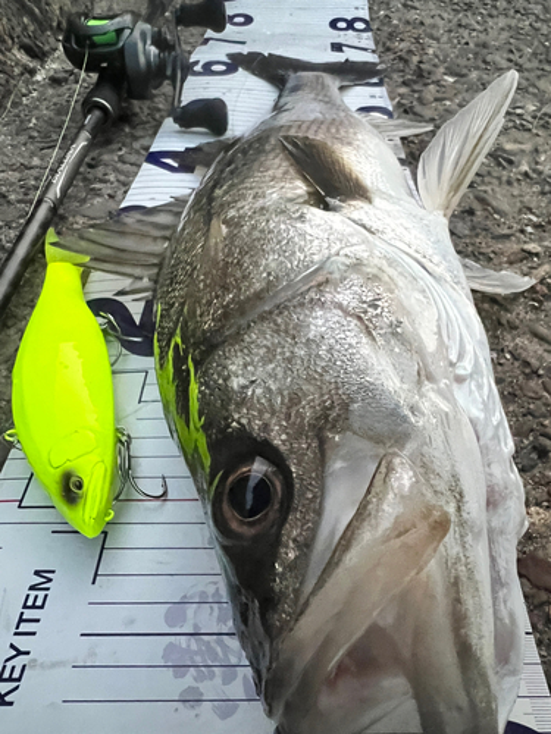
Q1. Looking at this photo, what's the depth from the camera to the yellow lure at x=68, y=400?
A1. 25.9cm.

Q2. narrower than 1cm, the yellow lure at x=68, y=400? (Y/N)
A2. N.

